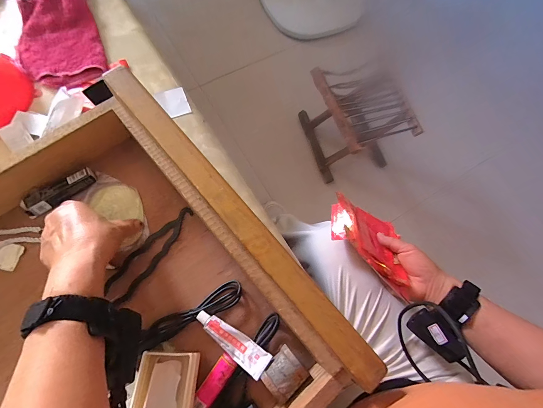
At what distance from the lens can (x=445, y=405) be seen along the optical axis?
0.239 m

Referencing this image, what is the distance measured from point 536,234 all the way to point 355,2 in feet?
3.824

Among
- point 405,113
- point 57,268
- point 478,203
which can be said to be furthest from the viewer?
point 478,203

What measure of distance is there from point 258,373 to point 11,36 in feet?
2.269

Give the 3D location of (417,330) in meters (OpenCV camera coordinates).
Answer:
(0.206, 0.177, 0.403)

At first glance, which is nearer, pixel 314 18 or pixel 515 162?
pixel 515 162

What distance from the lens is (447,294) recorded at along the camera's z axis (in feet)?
1.346

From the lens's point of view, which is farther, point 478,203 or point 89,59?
point 478,203

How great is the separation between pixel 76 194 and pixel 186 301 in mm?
213

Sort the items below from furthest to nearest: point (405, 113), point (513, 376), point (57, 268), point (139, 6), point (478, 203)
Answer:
point (139, 6) > point (478, 203) > point (405, 113) > point (513, 376) > point (57, 268)

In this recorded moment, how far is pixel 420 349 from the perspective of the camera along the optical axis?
0.426m

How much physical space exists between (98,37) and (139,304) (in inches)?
18.08

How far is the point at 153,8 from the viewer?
1.269m

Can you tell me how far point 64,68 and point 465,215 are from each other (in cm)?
131.8

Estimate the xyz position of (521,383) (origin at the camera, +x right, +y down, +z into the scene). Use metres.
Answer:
(0.308, 0.221, 0.353)

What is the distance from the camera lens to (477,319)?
0.385 metres

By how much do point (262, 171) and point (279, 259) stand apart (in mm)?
942

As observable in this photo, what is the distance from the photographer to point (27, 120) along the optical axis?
436mm

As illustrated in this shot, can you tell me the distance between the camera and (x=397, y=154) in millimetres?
1039

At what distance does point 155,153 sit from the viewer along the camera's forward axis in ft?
1.146

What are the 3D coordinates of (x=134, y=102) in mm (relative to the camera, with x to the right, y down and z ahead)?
(-163, -120, 341)

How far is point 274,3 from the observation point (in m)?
1.396

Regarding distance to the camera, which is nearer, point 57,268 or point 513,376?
point 57,268
